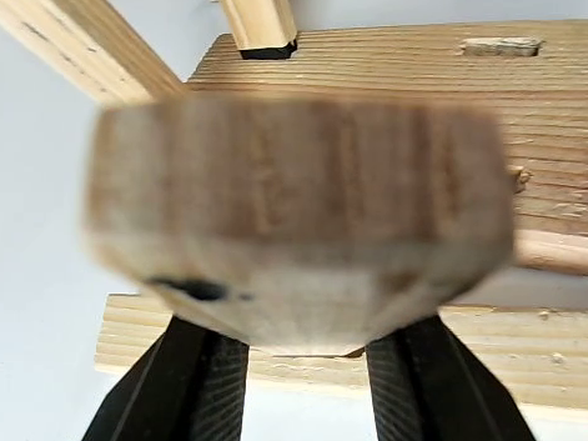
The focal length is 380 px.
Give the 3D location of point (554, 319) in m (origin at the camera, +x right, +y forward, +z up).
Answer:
(0.093, 0.133, -0.035)

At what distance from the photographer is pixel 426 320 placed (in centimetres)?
7.0

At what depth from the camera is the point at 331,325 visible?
0.06m

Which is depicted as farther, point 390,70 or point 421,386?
point 390,70

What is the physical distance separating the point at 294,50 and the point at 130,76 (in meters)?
0.13

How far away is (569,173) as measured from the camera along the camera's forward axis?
0.15m

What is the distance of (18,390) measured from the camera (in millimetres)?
197

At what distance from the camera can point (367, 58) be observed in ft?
0.76

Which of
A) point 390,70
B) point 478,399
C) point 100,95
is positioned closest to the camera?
point 478,399

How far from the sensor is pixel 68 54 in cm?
14.3

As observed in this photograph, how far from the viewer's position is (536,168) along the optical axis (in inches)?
6.23

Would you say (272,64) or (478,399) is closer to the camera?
(478,399)

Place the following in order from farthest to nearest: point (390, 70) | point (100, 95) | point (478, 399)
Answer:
point (390, 70)
point (100, 95)
point (478, 399)

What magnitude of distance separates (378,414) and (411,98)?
17.0 centimetres

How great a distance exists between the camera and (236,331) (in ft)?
0.21

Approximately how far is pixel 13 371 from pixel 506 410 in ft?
0.81

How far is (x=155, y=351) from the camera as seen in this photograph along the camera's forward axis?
0.216 ft

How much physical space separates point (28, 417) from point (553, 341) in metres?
0.24

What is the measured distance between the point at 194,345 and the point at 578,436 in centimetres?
13.7

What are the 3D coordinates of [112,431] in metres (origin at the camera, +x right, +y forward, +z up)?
(-0.028, 0.056, -0.033)

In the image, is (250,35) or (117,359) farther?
(250,35)

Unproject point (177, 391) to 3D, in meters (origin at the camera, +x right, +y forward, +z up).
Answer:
(-0.019, 0.059, -0.028)

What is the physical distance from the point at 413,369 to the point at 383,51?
21.2cm
